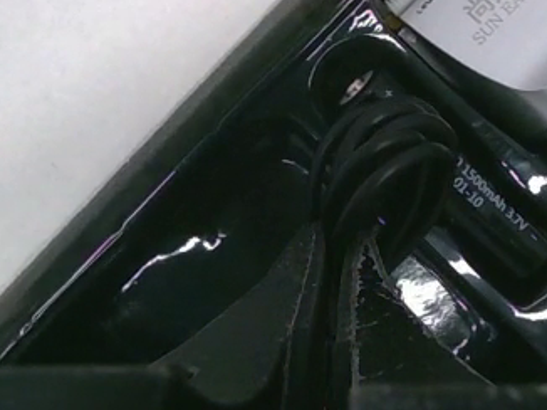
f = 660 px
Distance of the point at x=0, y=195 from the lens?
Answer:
153 millimetres.
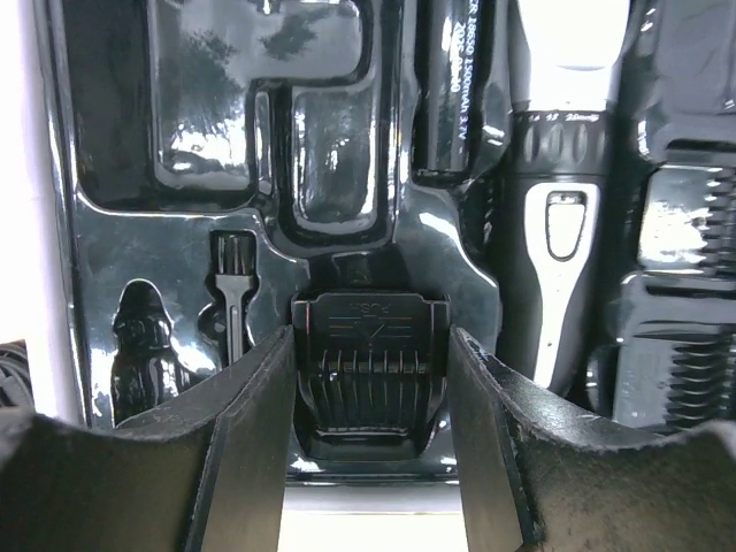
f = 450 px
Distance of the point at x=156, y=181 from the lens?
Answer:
175 millimetres.
